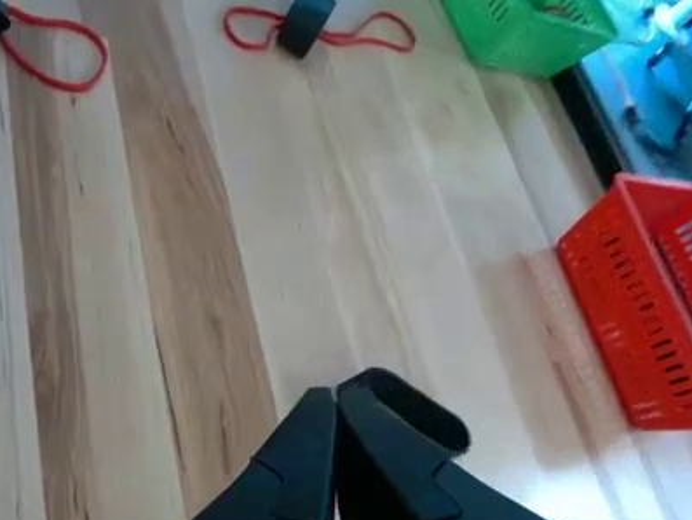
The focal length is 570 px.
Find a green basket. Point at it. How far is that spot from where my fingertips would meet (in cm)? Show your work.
Where the fingertips would meet: at (341, 410), depth ≈ 10.9 cm
Green basket: at (529, 37), depth ≈ 38.9 cm
Ahead = object depth - fingertip depth = 38.9 - 10.9 = 28.0 cm
Right of the fingertips ≈ 15.7 cm
Down from the fingertips ≈ -20.9 cm
Total distance = √(ahead² + right² + down²) = √(28.0² + 15.7² + (-20.9)²) = 38.3 cm
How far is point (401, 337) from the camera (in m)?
0.272
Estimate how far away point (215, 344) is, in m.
0.224
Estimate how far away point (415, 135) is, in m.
0.344
